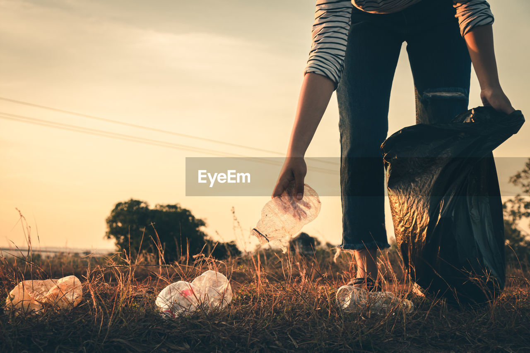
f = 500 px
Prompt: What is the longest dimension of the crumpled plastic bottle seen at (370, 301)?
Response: approx. 0.20 m

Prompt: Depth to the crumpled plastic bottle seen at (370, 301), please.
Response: approx. 1.25 m

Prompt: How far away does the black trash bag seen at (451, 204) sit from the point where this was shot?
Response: approx. 1.30 m

